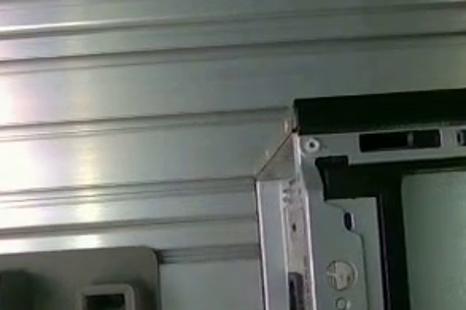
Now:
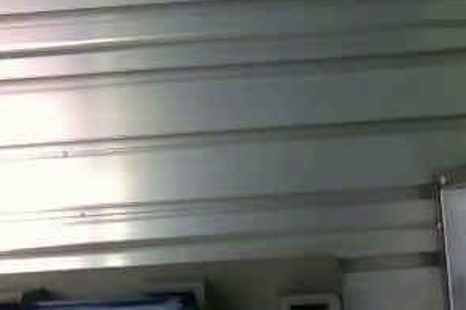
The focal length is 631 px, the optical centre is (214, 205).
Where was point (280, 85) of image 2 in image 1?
[103, 78]
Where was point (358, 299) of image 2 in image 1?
[179, 291]
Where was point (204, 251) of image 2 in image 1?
[24, 243]
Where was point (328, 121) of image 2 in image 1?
[150, 114]
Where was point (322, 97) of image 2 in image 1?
[144, 90]
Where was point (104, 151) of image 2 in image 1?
out of view
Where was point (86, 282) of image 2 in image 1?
out of view
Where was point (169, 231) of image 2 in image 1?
out of view
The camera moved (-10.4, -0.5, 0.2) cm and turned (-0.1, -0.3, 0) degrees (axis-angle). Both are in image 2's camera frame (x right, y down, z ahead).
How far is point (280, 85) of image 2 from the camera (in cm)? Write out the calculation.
In image 1: (103, 78)
Lens distortion: small
Without the rotation = (103, 78) rotated by (0.1, 0.3, 0) degrees = (106, 77)
Disparity in x = 106 − 280 = -174 px
Pixels from centre = 106 − 214 = -108 px
Depth = (focal length × move right − pixels from centre × move ahead) / disparity = (631 × (-10.4) − (-108) × 0.2) / (-174) = (-6562.4 − (-21.6)) / (-174) = -6540.8 / (-174) = 37.6 cm
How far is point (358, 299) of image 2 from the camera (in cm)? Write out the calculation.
In image 1: (179, 291)
Lens distortion: small
Without the rotation = (179, 291) rotated by (0.1, 0.3, 0) degrees = (182, 290)
Disparity in x = 182 − 358 = -176 px
Pixels from centre = 182 − 214 = -32 px
Depth = (focal length × move right − pixels from centre × move ahead) / disparity = (631 × (-10.4) − (-32) × 0.2) / (-176) = (-6562.4 − (-6.4)) / (-176) = -6556 / (-176) = 37.2 cm
